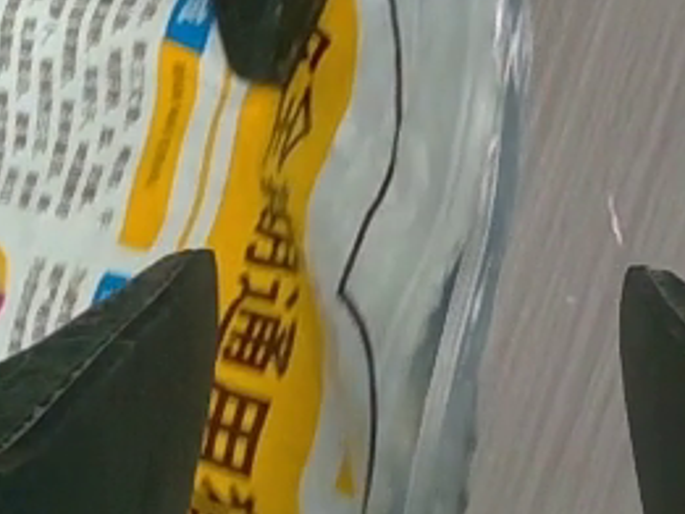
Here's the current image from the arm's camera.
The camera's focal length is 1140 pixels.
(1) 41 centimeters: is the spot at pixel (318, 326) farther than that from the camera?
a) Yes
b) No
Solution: b)
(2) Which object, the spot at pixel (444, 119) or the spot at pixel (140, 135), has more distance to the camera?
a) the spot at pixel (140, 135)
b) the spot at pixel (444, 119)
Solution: a)
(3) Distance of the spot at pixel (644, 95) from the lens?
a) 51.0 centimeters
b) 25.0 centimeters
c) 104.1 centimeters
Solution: a)
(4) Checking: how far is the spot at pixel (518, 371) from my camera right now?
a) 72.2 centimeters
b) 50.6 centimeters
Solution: b)
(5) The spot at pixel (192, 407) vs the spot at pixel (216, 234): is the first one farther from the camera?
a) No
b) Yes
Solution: a)
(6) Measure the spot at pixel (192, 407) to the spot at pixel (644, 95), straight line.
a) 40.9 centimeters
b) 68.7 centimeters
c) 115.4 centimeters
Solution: a)
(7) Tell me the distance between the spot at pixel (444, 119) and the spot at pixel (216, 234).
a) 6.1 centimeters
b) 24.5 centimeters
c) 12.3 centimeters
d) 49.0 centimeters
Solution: a)
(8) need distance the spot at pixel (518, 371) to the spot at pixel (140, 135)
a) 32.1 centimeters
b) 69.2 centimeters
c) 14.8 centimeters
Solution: a)
